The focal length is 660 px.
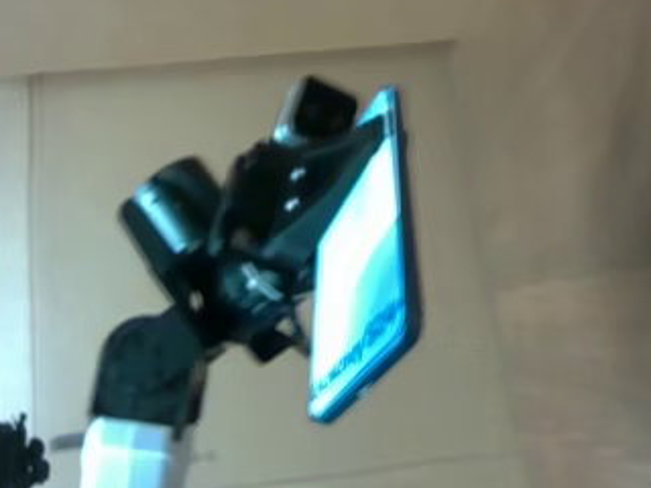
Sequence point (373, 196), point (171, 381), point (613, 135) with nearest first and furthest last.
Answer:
point (373, 196) → point (171, 381) → point (613, 135)

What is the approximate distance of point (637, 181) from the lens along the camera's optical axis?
499 millimetres

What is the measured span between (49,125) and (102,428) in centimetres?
72.2

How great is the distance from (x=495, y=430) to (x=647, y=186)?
0.534 meters

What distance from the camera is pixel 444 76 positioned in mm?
1009

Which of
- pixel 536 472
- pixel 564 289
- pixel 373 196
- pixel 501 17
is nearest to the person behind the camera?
pixel 373 196

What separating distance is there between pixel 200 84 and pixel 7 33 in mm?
275

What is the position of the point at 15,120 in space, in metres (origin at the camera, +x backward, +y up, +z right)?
(-0.996, 0.185, -0.464)

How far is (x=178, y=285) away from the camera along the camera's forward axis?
418 millimetres

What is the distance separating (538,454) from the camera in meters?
0.860

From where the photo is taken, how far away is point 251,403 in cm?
93.0

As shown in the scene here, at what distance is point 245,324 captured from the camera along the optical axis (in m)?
0.416

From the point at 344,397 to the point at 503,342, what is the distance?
0.745 m

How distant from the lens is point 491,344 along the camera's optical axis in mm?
949

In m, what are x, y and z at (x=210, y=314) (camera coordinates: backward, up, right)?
(-0.426, -0.044, -0.072)

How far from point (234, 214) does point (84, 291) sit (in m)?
0.672

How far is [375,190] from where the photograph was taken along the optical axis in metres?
0.288

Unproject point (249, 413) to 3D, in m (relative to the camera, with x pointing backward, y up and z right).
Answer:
(-0.927, -0.233, -0.104)

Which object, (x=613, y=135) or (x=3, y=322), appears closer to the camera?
(x=613, y=135)

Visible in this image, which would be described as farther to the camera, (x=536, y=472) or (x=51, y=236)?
(x=51, y=236)

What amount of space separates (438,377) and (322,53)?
514 mm

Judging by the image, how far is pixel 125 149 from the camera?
98.7 cm
